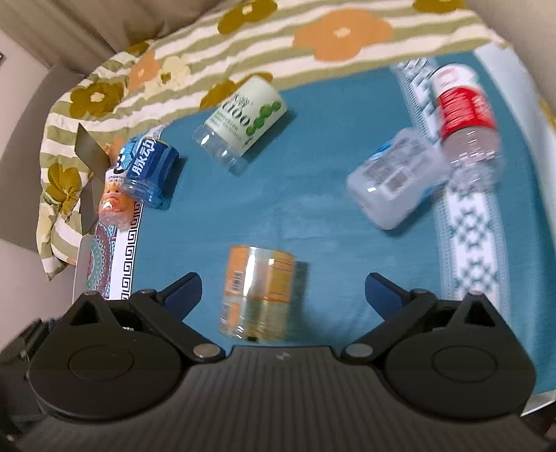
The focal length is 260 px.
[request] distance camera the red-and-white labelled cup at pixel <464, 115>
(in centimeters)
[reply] Roughly 17.8 centimeters from the viewpoint.
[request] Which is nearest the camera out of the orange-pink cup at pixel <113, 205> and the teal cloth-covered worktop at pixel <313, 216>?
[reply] Should be the teal cloth-covered worktop.
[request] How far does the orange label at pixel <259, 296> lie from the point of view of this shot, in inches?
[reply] Estimated at 7.8 inches.
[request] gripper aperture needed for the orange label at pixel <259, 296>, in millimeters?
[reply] That'd be about 56 millimeters.
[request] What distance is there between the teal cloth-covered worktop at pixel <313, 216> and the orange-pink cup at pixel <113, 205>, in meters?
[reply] It's about 0.289 meters.
